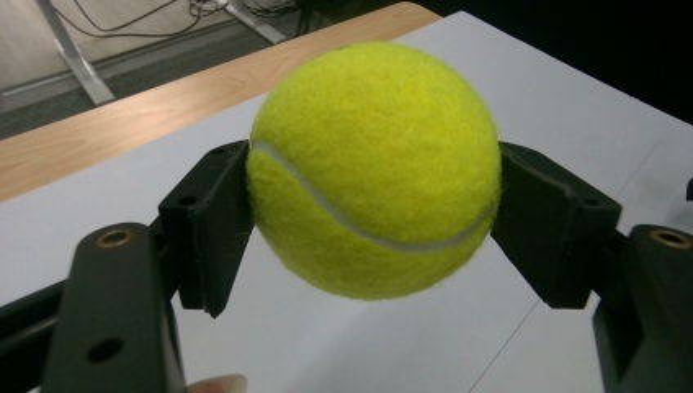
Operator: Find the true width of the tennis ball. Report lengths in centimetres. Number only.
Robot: 6.6
